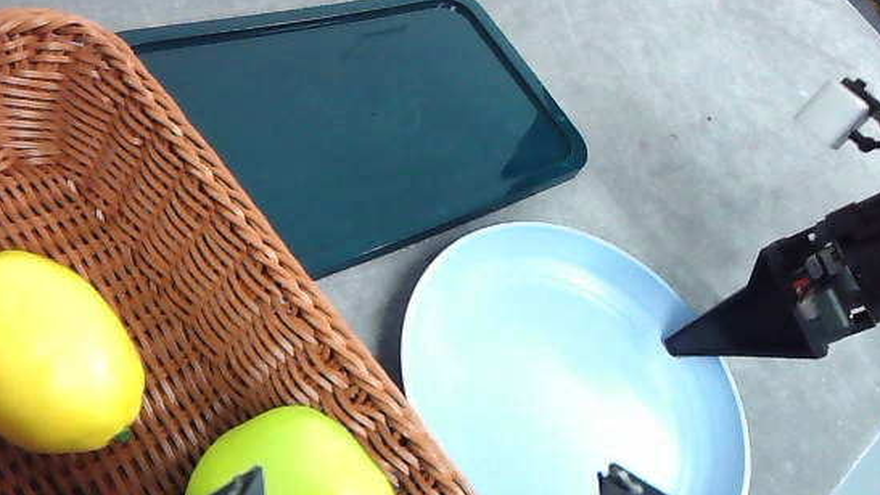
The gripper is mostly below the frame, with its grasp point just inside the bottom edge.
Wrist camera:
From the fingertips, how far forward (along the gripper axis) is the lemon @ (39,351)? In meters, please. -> It's 0.104 meters.
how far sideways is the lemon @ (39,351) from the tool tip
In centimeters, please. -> Should be 12.6 centimeters to the left.
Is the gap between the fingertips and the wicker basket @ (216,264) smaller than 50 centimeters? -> Yes.
